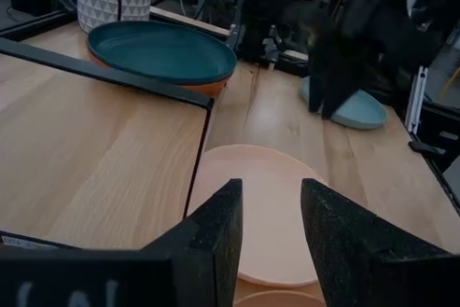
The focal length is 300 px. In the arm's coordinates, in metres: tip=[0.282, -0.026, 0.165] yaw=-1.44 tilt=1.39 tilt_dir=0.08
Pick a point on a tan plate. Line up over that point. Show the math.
Tan plate: pixel (276, 261)
Spot straight below the gripper: below the image
Error right in the image ≈ 0.070 m
Error up in the image ≈ 0.112 m
Image right, in the arm's axes = (cos(yaw), sin(yaw)) = (cos(-1.44), sin(-1.44)) = (0.130, -0.991)
Image up, in the arm's axes = (-sin(yaw), cos(yaw)) = (0.991, 0.130)
Move = error right * image right + error up * image up = 0.070 * (0.130, -0.991) + 0.112 * (0.991, 0.130) = (0.120, -0.055) m
Goal = tip + move = (0.282, -0.026) + (0.120, -0.055) = (0.402, -0.081) m
Length of the move = sqrt(0.120^2 + (-0.055)^2) = 0.132 m
Lined up before the move (within 0.02 m)? 0.132 >= 0.02, so no
